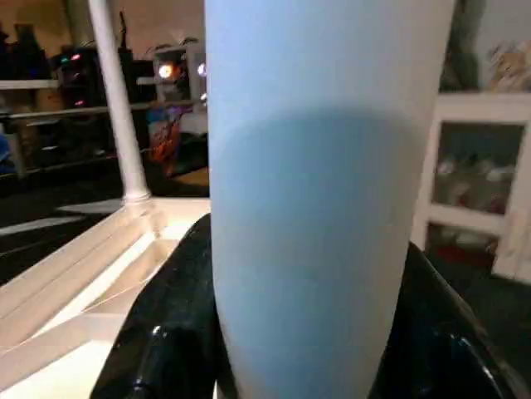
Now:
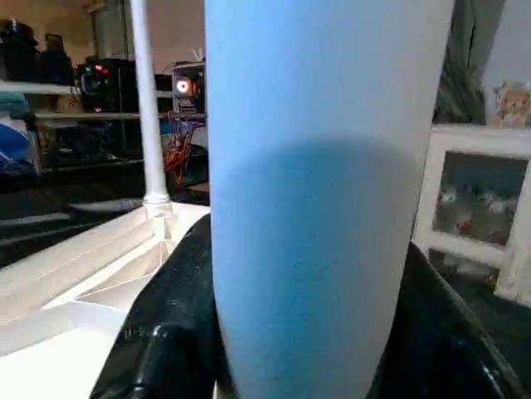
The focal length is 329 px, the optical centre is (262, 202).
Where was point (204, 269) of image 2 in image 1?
on the gripper
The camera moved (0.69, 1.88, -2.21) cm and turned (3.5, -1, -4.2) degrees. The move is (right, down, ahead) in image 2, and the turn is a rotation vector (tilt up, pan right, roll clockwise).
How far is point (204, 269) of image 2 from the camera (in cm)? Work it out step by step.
Match in image 1: it moves with the camera, so can't triangulate
Depth ≈ 7.4 cm
